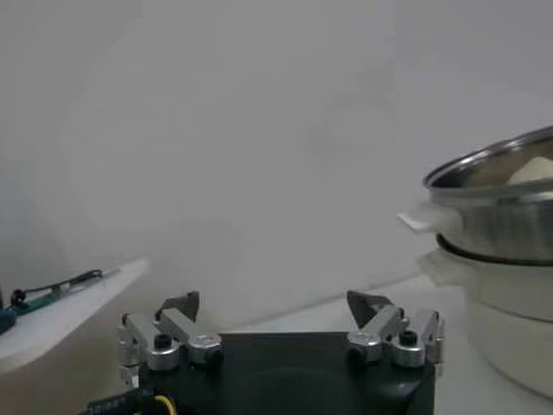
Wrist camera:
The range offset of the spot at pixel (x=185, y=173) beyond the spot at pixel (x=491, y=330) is 34 cm.
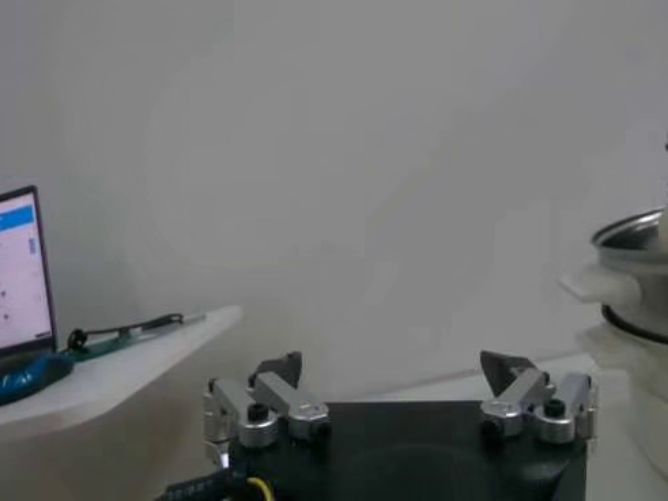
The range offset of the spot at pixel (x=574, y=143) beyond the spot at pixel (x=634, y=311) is 30 cm.
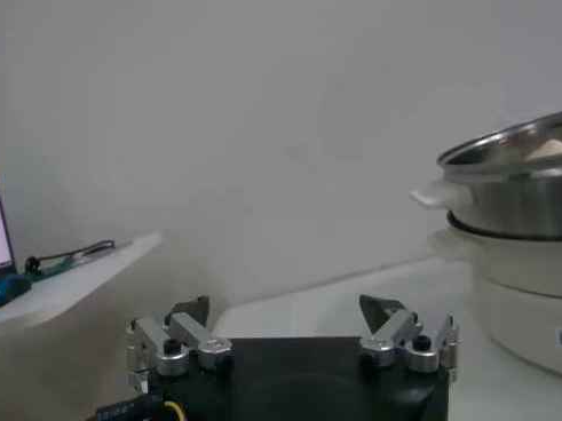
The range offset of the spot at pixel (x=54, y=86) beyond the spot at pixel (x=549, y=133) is 24 cm.
